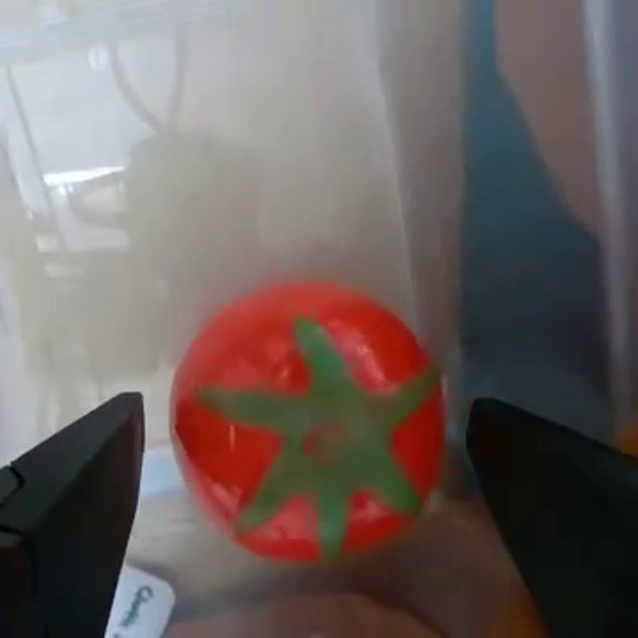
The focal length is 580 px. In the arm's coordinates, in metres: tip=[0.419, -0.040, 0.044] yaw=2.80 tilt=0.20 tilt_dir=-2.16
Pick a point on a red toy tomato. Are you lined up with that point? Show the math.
Red toy tomato: at (307, 396)
Where the gripper would land: (303, 422)
Error right in the image ≈ 0.000 m
Error up in the image ≈ 0.007 m
Image right, in the arm's axes = (cos(yaw), sin(yaw)) = (cos(2.80), sin(2.80)) = (-0.942, 0.335)
Image up, in the arm's axes = (-sin(yaw), cos(yaw)) = (-0.335, -0.942)
Move = error right × image right + error up × image up = 0.000 × (-0.942, 0.335) + 0.007 × (-0.335, -0.942) = (-0.002, -0.007) m
Goal = tip + move = (0.419, -0.040) + (-0.002, -0.007) = (0.417, -0.047) m
Distance to move = √((-0.002)² + (-0.007)²) = 0.007 m
Lined up (within 0.02 m)? 0.007 < 0.02, so yes
